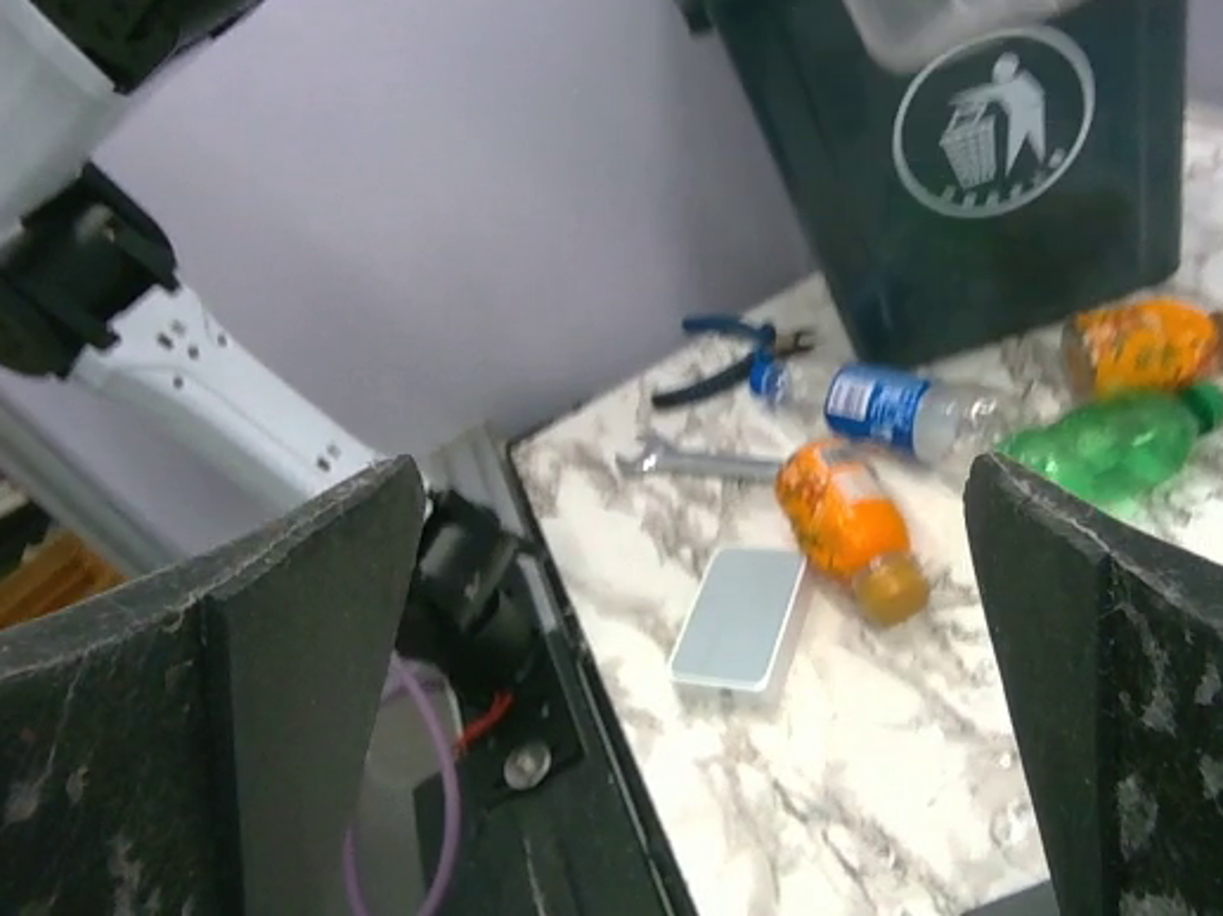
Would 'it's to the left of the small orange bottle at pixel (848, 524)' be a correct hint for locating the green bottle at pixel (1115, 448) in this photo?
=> no
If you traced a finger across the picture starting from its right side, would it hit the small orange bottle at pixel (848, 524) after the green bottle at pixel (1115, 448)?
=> yes
